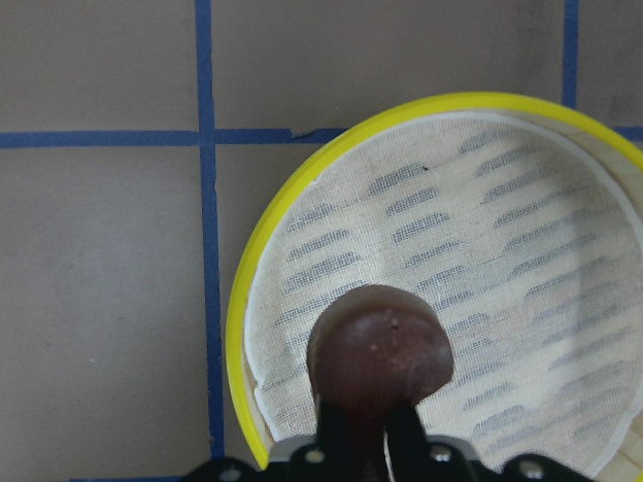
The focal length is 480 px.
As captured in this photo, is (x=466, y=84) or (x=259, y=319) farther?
(x=466, y=84)

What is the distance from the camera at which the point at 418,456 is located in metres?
0.11

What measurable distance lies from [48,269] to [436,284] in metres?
0.25

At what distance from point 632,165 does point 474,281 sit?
0.09 metres

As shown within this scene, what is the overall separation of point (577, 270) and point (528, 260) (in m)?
0.03

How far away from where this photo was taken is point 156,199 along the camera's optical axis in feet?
1.04

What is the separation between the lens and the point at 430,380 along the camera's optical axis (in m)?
0.14

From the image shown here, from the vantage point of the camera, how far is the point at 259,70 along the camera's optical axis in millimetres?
310

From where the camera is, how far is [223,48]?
30.8 cm

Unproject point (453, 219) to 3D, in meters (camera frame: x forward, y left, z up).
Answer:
(0.241, -0.067, 0.011)

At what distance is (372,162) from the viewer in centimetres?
23.2

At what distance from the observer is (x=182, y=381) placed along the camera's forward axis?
13.03 inches

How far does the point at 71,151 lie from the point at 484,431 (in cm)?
30.2

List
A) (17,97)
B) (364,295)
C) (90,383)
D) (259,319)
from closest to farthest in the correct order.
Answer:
(364,295) < (259,319) < (17,97) < (90,383)

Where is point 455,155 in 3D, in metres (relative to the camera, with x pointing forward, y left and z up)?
(0.236, -0.067, 0.043)

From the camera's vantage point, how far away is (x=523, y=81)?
12.59 inches

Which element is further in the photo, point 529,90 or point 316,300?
point 529,90

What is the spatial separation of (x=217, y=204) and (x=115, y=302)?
9.6 centimetres

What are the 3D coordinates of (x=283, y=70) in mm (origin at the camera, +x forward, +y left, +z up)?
(311, 24, 111)

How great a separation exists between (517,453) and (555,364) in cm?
5.3

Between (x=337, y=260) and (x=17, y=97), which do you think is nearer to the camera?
(x=337, y=260)

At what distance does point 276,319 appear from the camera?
0.776ft

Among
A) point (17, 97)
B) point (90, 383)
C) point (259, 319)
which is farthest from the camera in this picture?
point (90, 383)
